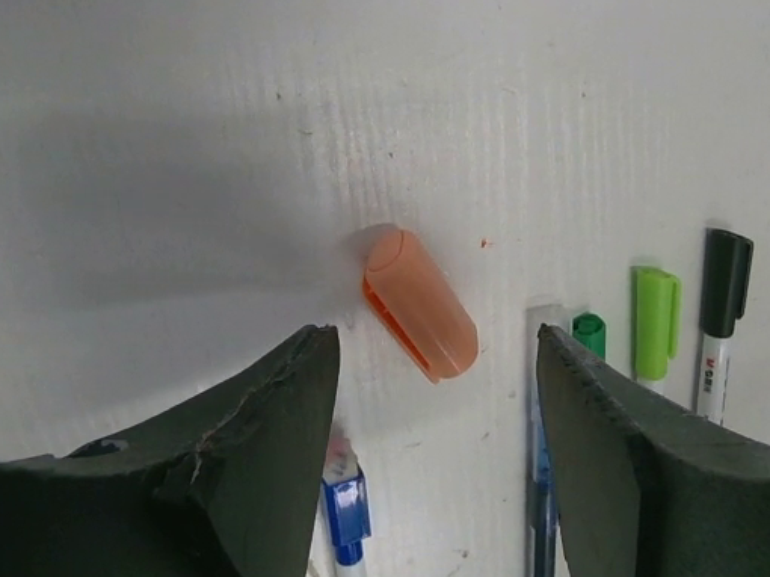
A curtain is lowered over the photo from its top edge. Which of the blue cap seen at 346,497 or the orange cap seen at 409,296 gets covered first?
the orange cap
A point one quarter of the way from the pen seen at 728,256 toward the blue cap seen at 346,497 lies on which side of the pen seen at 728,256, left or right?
left
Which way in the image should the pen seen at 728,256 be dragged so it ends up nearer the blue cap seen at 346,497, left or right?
left
